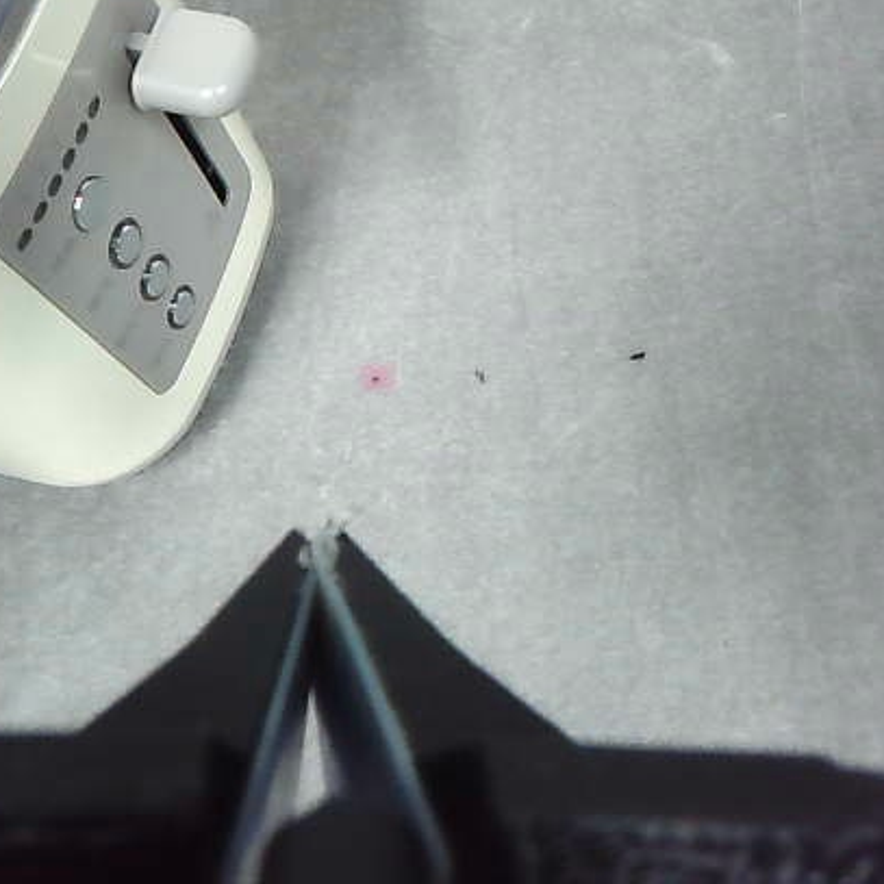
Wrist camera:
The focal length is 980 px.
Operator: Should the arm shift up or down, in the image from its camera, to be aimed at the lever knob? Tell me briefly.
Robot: Move up in the image.
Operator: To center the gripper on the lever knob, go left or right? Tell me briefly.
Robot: Left!
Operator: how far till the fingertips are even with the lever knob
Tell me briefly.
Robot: Approx. 13.7 cm.
